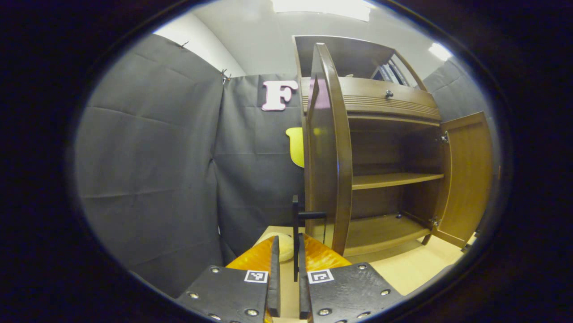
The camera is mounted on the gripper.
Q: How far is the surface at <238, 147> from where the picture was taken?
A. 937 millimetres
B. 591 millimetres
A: A
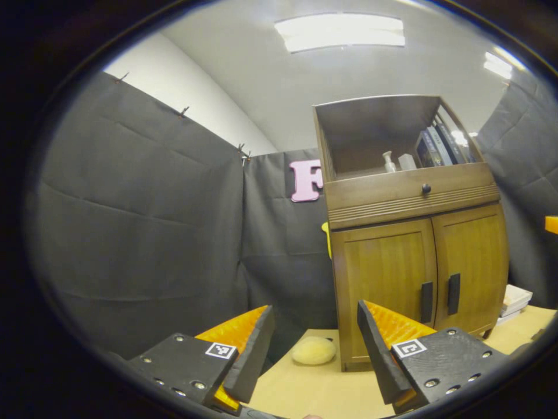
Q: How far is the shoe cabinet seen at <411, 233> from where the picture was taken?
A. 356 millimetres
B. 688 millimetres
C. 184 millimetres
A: A
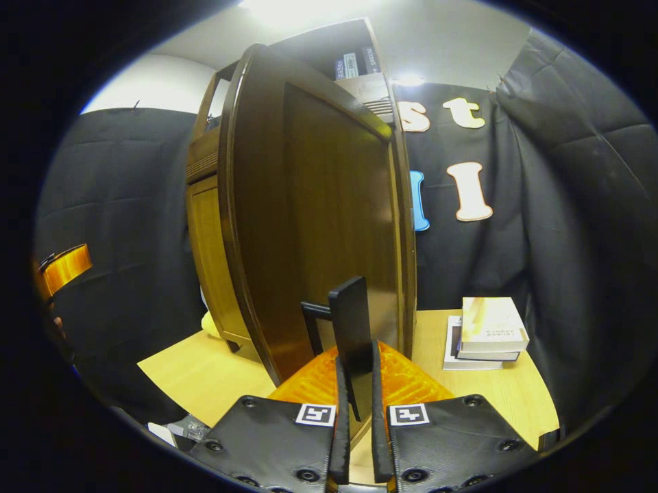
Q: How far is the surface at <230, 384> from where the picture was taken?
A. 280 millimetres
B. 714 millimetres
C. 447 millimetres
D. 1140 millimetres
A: C
